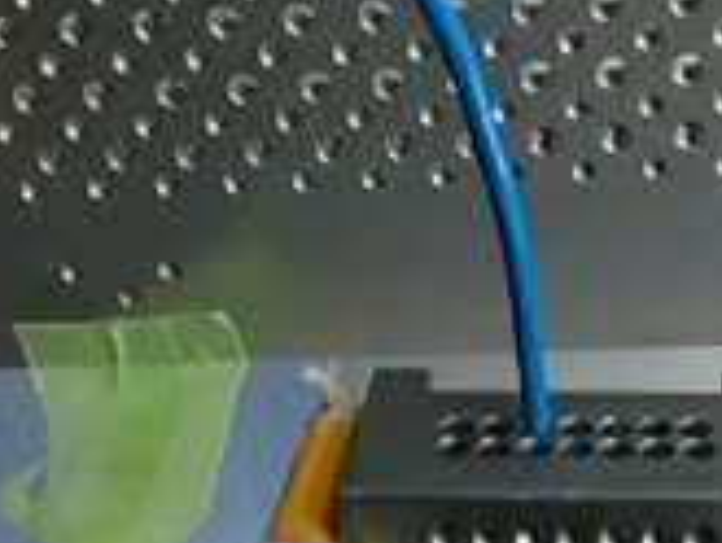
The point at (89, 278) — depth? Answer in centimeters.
Around 42.1 cm.

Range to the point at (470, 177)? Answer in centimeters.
It's about 37.2 cm away.

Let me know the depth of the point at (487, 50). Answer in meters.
It's roughly 0.346 m from the lens.

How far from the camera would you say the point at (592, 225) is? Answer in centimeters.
About 37.5 cm.

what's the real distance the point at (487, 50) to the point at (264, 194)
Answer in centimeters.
About 8.3 cm.

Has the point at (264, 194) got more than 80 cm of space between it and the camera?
No

